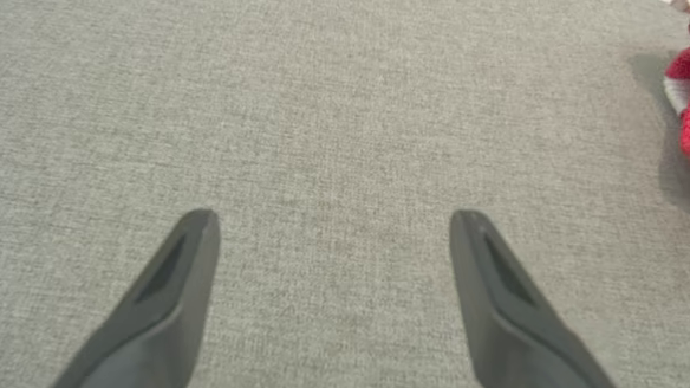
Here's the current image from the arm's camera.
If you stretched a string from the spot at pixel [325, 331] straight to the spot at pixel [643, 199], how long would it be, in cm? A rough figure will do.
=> About 13 centimetres.
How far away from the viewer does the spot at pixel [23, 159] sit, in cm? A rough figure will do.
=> The spot at pixel [23, 159] sits about 18 centimetres away.
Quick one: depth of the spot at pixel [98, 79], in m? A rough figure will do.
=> Approximately 0.21 metres.
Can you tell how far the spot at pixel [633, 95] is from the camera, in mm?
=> It's about 250 millimetres away.
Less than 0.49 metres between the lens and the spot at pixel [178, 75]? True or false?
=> True
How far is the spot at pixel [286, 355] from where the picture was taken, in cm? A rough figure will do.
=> 15 centimetres, roughly.
